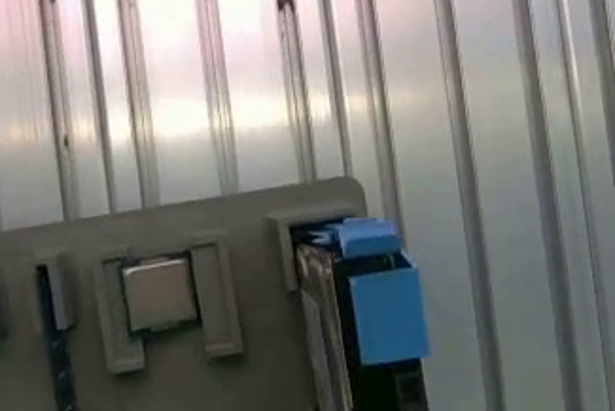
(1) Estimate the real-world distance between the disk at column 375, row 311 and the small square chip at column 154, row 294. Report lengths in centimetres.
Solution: 16.3 centimetres
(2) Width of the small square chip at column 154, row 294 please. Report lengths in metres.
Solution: 0.033 metres
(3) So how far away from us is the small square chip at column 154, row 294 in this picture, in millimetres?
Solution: 358 millimetres
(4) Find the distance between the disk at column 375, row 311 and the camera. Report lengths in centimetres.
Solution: 21.7 centimetres
